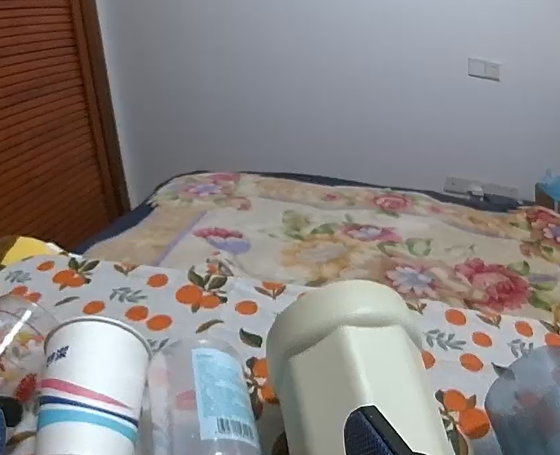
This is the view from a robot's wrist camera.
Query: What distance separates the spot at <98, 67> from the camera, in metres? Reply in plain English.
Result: The spot at <98, 67> sits 1.181 metres from the camera.
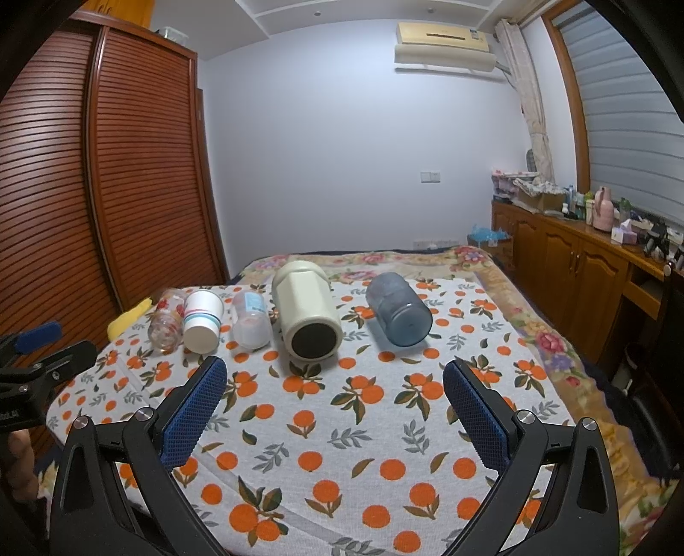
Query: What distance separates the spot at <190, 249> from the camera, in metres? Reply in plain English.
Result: The spot at <190, 249> sits 1.169 metres from the camera.
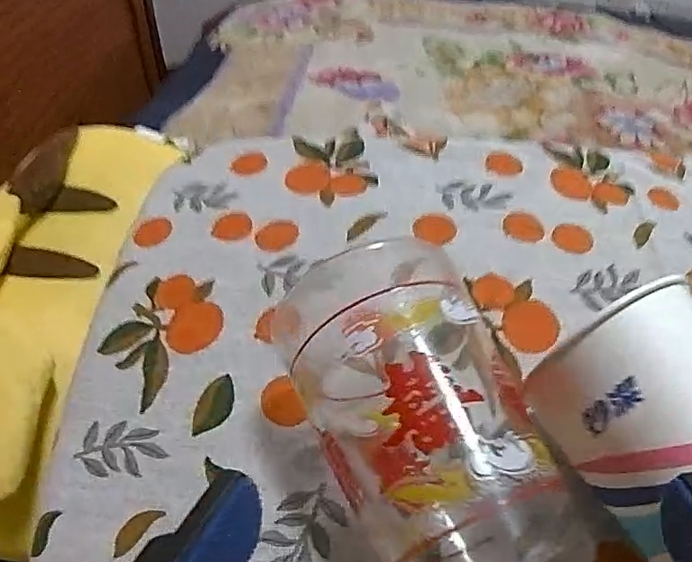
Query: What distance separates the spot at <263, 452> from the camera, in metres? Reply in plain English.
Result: The spot at <263, 452> sits 0.187 metres from the camera.
